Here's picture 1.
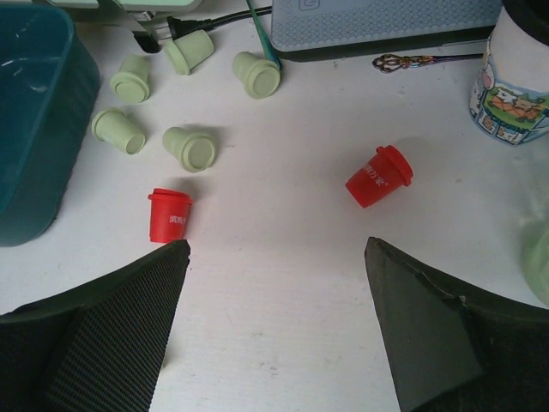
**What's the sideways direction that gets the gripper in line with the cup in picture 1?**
right

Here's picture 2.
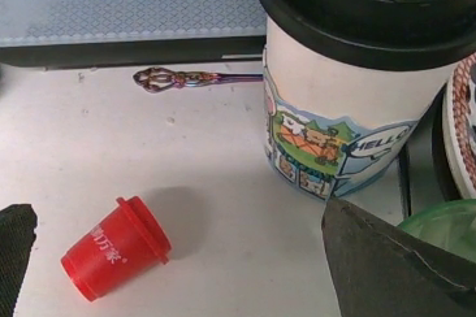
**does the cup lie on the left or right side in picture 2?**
left

